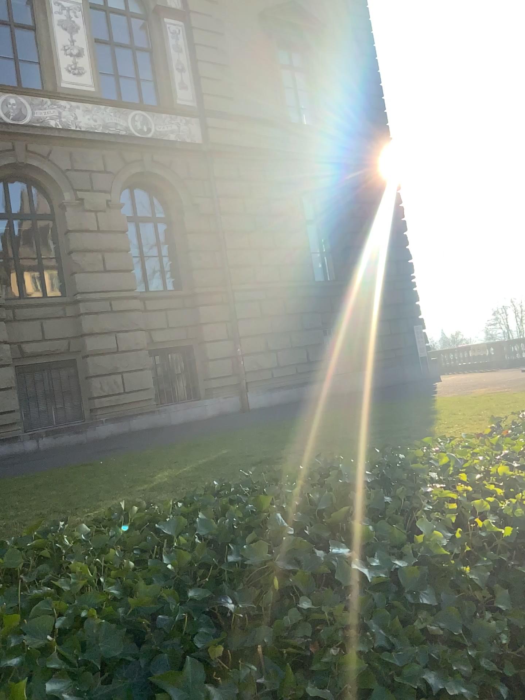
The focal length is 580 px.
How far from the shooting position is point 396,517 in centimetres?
127

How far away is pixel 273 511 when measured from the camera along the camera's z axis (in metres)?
1.27

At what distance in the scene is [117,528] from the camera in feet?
4.37

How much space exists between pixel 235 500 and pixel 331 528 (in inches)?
10.9

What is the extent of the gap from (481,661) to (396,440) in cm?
95

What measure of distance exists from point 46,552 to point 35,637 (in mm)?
422

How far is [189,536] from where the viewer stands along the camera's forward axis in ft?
3.88

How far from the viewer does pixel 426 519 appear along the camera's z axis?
49.8 inches

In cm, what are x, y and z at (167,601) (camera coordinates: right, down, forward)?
(-16, 44, 98)

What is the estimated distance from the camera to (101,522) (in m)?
1.40

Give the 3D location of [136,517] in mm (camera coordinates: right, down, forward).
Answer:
(-313, 439, 1465)

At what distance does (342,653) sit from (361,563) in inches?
8.3

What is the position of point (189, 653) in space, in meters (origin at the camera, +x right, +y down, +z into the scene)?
(-0.11, 0.47, 0.88)

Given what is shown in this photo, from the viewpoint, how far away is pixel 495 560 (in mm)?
1159

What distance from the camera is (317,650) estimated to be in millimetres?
892

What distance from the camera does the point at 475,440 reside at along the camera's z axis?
1.84m
